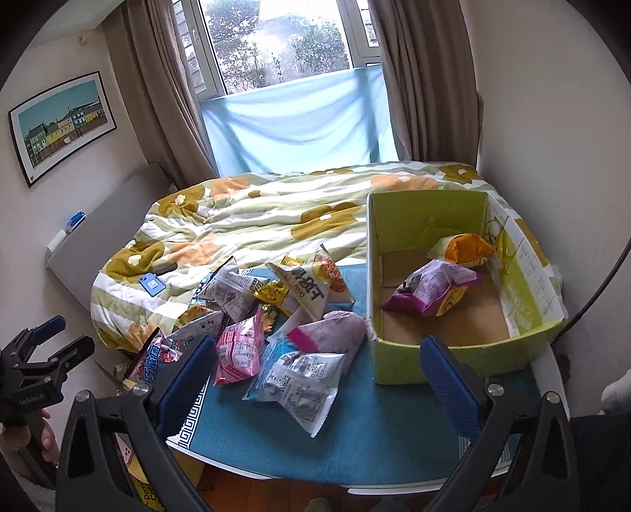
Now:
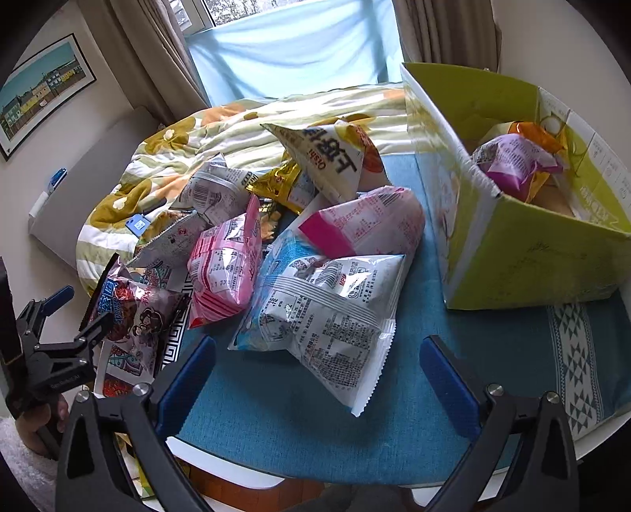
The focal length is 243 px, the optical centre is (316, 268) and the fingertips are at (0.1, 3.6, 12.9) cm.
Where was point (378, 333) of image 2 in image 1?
[326, 395]
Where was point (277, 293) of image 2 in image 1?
[273, 372]
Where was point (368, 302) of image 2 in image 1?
[321, 379]
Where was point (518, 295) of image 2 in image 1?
[415, 378]
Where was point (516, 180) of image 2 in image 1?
[424, 305]
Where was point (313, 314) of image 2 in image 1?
[291, 384]
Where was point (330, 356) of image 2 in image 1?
[299, 405]
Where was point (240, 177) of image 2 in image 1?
[249, 283]
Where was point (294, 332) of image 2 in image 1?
[281, 392]
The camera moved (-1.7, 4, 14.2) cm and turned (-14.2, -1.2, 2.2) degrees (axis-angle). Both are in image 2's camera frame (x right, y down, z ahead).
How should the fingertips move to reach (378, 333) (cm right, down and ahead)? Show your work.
Same point in image 1: (326, 395)
Lens distortion: noticeable, but triangulation still works here
Corrected for the turn = (326, 395) rotated by (14.2, 1.2, -2.2) degrees = (333, 325)
Parallax in x = 333 - 378 = -45 px
Pixels from centre = 333 - 316 = 17 px
Depth = (focal length * move right - pixels from centre * move ahead) / parallax = (243 * (-1.7) - 17 * 14.2) / (-45) = (-413.1 - 241.4) / (-45) = -654.5 / (-45) = 14.5 cm
Right of the camera: about 3.9 cm
Down from the camera: about 4.1 cm
Offset = (right, down, depth) - fingertips = (3.9, 4.1, 14.5) - (0.1, 3.6, 12.9) = (3.8, 0.5, 1.6) cm
Between the fingers? maybe
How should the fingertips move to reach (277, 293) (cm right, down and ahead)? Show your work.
Same point in image 1: (273, 372)
Lens distortion: too large to triangulate
Estimated depth: about 14.4 cm
Right of the camera = (x - centre x) * depth / focal length = (277 - 316) * 14.4 / 243 = -2.3 cm
Down from the camera = (y - centre y) * depth / focal length = (293 - 268) * 14.4 / 243 = 1.5 cm
Offset = (right, down, depth) - fingertips = (-2.3, 1.5, 14.4) - (0.1, 3.6, 12.9) = (-2.4, -2.1, 1.5) cm
Between the fingers? no
